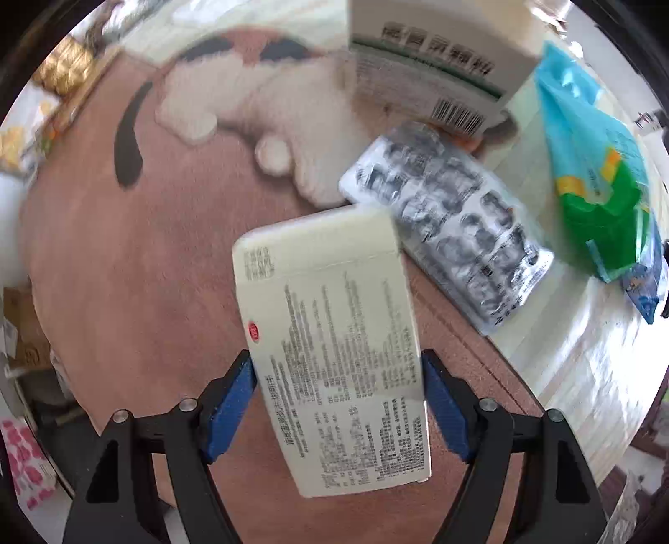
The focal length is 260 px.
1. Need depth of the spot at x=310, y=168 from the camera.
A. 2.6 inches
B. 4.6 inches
B.
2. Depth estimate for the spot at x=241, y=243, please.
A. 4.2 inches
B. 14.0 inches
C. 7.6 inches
A.
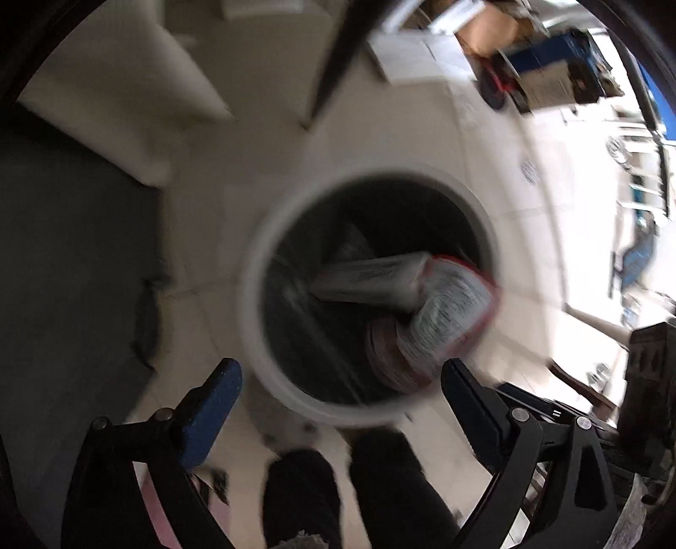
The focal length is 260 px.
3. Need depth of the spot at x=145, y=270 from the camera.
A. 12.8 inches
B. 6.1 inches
A.
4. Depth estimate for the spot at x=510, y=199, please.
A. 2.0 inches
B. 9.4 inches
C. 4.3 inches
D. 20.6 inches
D.
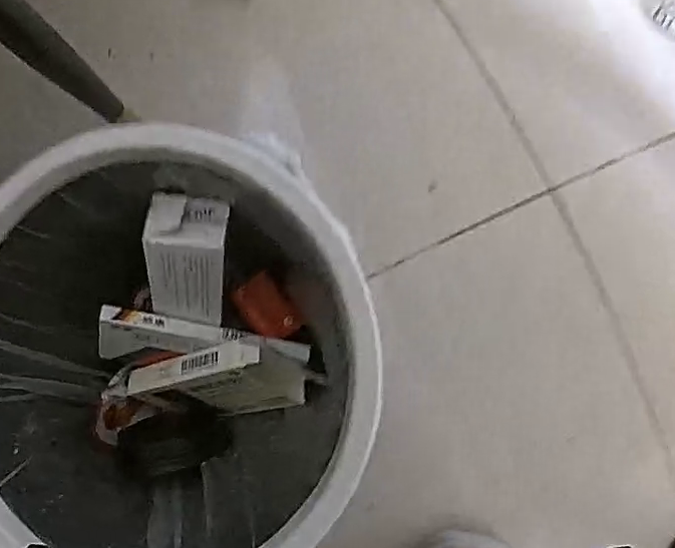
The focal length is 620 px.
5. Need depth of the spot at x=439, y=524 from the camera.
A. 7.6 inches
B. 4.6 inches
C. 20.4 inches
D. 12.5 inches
C.
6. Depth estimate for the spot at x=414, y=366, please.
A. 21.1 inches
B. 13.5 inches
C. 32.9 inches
A.
